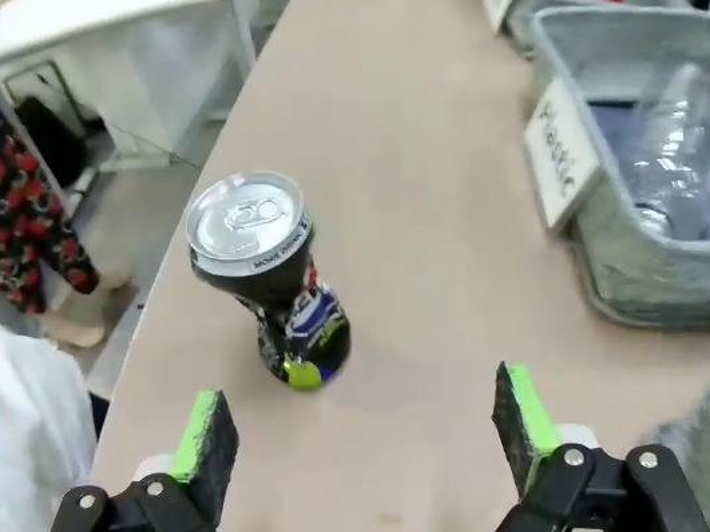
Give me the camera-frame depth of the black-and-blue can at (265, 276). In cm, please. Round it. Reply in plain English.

That's 20 centimeters.

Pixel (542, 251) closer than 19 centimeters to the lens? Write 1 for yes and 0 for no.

0

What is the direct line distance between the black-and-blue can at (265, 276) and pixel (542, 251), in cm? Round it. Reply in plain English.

Approximately 22 centimeters.

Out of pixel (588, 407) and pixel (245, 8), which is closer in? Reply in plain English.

Pretty sure it's pixel (588, 407).

